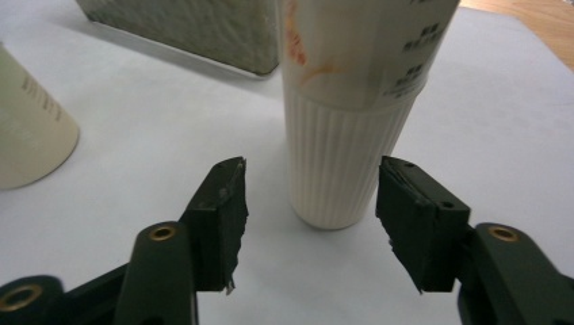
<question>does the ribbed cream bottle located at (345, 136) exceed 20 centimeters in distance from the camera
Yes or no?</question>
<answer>no</answer>
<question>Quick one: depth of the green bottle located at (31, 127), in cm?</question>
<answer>20.3</answer>
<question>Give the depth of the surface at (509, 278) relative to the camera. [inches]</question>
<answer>2.1</answer>
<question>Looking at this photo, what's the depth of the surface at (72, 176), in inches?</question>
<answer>8.9</answer>
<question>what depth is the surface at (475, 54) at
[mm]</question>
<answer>284</answer>
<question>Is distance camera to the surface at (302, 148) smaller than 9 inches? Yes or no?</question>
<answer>yes</answer>
